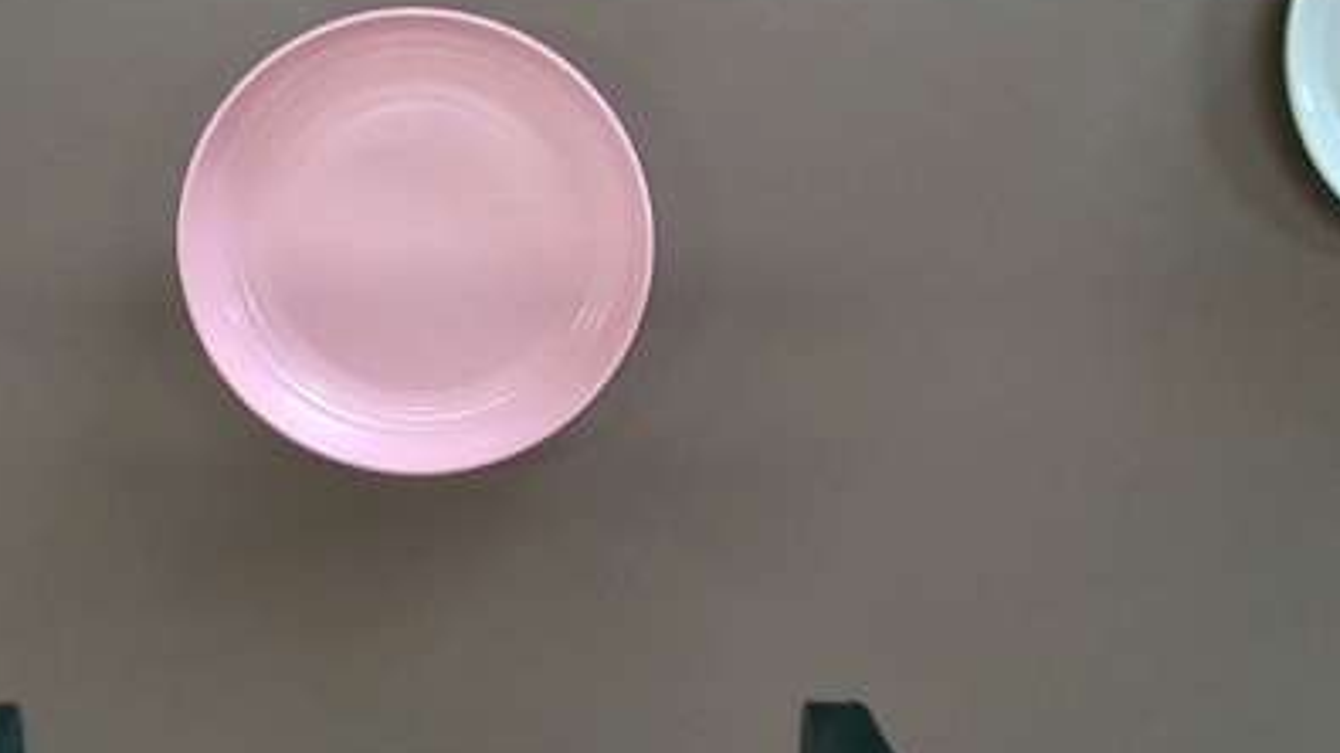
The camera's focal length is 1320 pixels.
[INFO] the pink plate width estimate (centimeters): 19.7
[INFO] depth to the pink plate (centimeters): 57.0
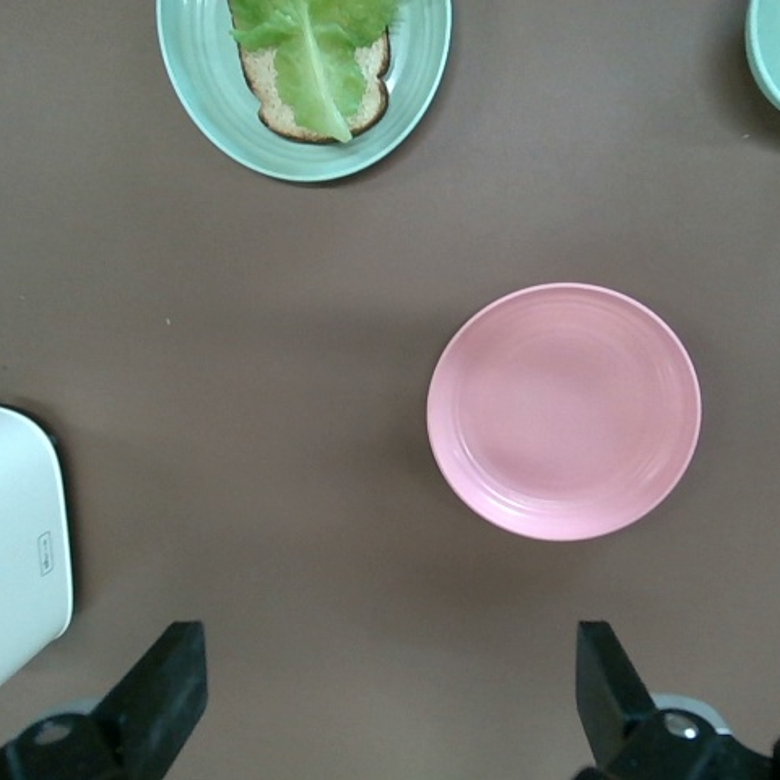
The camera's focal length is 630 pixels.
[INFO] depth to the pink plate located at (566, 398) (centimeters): 48.3
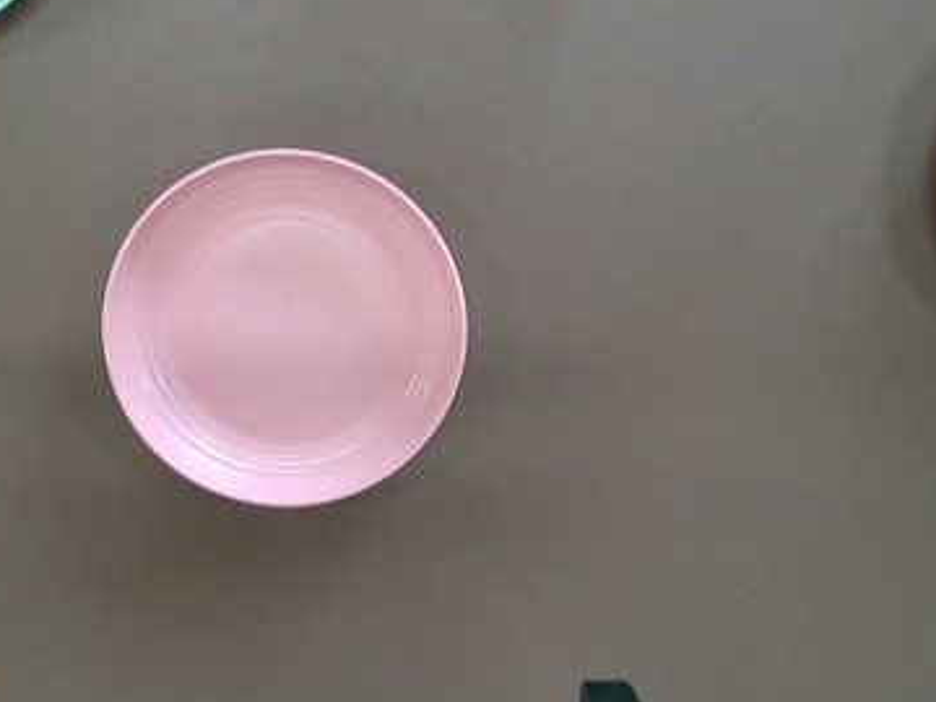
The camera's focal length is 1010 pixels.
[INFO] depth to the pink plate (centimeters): 57.0
